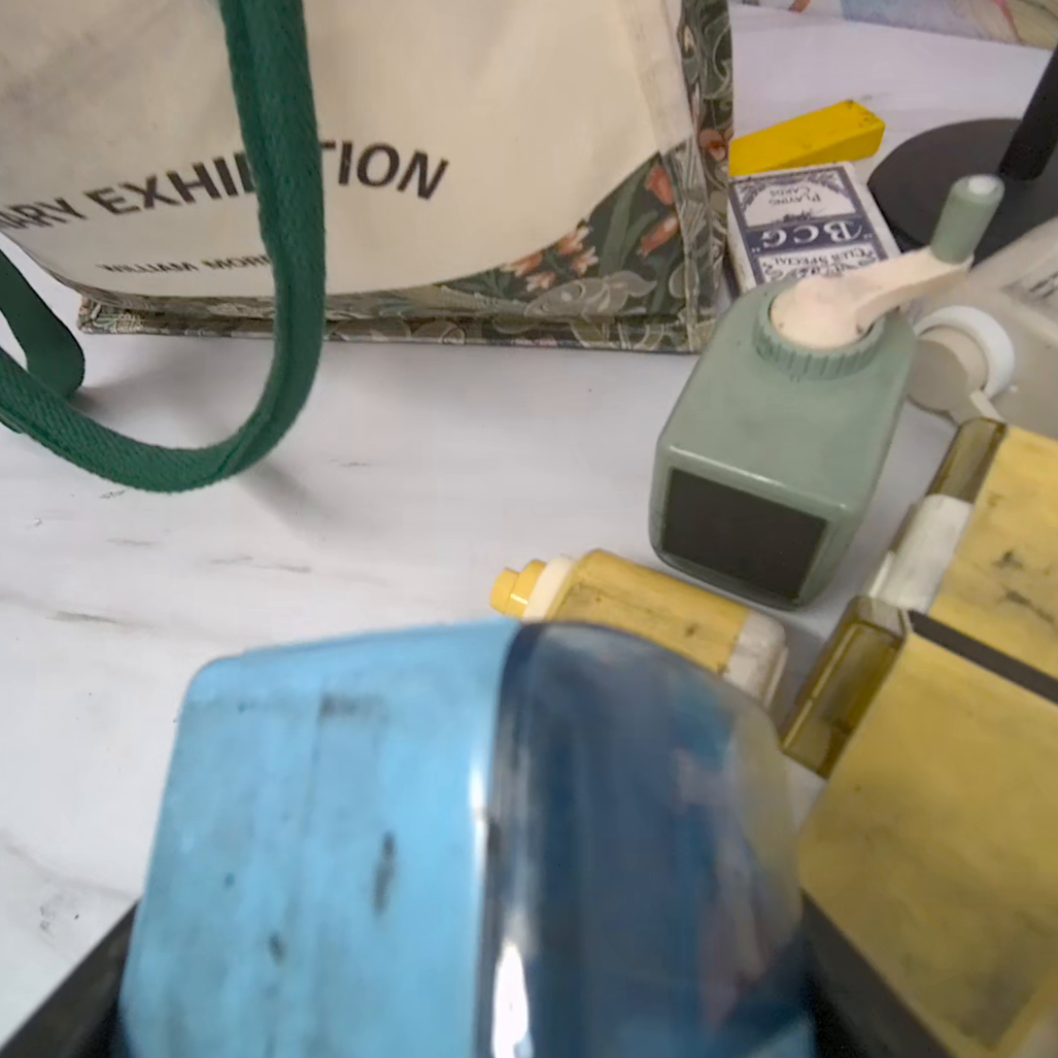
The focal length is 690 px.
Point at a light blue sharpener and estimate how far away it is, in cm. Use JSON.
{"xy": [466, 958], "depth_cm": 5.8}
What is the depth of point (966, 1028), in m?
0.140
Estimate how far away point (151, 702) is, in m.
0.261
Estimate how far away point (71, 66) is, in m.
0.180
